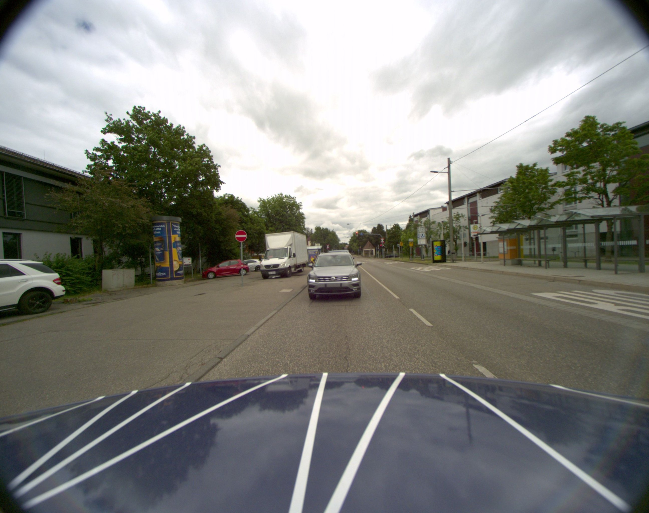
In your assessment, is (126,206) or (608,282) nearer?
(608,282)

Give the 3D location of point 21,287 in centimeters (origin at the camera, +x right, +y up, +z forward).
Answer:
(-941, -88, 704)

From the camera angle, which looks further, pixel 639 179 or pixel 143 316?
pixel 639 179

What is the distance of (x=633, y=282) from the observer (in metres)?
7.99

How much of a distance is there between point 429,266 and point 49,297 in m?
23.9

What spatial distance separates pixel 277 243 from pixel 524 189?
78.7ft

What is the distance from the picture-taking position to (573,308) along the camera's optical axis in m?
6.12

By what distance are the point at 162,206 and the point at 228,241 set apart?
770 cm

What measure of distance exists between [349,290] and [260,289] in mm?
5584

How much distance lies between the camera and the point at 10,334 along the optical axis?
19.2ft

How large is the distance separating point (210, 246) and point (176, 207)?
6996 millimetres

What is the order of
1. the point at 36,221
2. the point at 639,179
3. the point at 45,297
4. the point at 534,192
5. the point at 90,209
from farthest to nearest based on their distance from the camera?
the point at 534,192 > the point at 639,179 > the point at 36,221 > the point at 90,209 > the point at 45,297

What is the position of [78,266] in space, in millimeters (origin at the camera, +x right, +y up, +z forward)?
(-12123, -388, 11164)

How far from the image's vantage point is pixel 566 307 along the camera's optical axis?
6.32 meters

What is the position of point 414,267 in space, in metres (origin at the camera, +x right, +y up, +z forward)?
(8.69, -0.84, 22.33)

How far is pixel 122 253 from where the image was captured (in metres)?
15.6

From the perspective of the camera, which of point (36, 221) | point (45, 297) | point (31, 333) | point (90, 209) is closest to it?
point (31, 333)

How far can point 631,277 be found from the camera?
28.8 feet

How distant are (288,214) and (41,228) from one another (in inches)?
1674

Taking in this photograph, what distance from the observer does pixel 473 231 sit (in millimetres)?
18800

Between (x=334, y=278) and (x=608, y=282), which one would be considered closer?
(x=334, y=278)

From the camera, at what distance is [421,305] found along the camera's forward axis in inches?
273

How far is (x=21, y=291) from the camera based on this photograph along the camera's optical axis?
23.0ft
